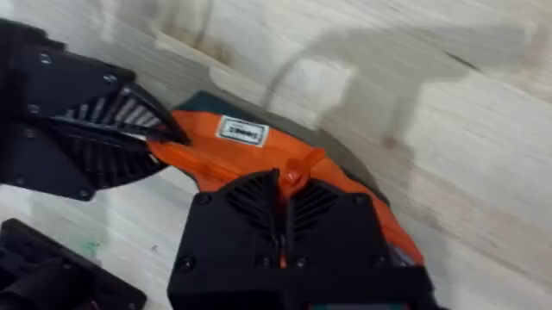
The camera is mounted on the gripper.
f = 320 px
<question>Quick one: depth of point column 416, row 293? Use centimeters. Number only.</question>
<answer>10.6</answer>
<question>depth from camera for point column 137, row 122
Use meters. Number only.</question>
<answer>0.205</answer>
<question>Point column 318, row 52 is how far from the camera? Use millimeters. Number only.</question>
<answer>272</answer>
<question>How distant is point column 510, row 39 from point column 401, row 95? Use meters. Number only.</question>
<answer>0.087</answer>
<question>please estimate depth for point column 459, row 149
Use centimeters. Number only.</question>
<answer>26.9</answer>
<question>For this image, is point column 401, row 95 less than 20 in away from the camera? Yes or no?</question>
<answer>Yes</answer>
